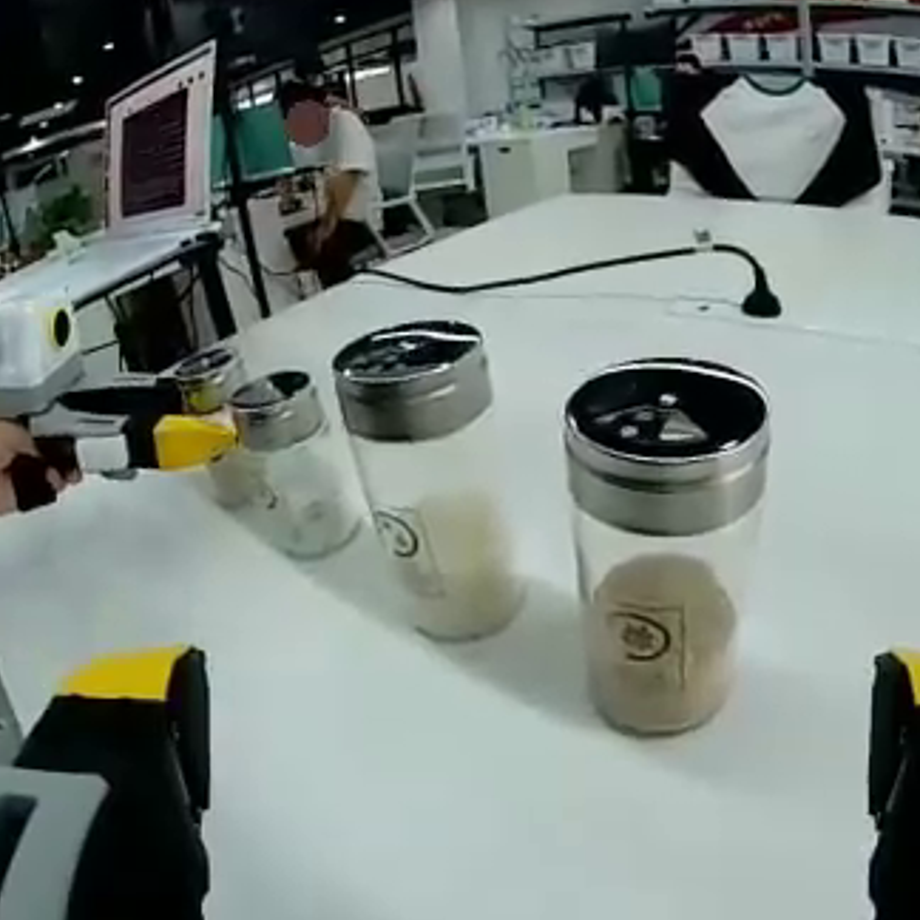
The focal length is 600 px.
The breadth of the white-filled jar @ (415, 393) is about 0.05 m.
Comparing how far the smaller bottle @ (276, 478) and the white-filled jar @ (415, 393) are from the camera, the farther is the smaller bottle.
